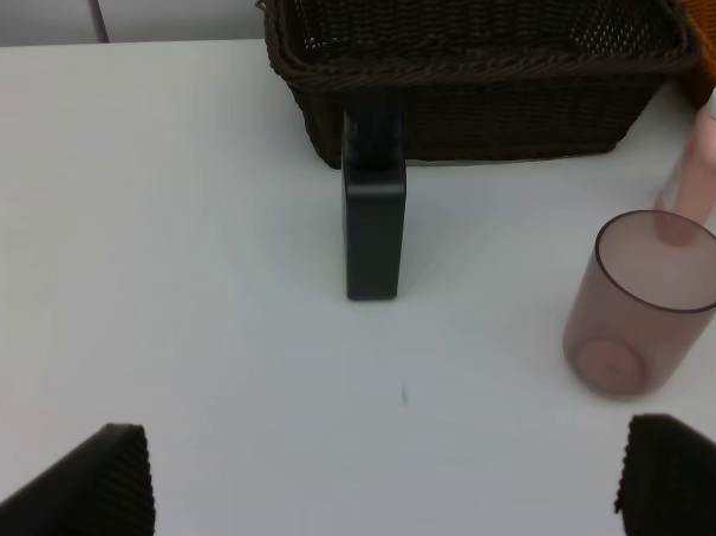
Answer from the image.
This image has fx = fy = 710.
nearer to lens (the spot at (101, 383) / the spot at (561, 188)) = the spot at (101, 383)
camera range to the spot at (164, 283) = 0.470 meters
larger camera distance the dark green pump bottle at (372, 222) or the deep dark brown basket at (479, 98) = the deep dark brown basket
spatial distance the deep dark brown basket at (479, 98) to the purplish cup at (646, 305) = 0.198 meters
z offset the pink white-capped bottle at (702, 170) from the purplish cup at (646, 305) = 0.099 meters
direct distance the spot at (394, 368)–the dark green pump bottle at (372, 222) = 0.093 meters
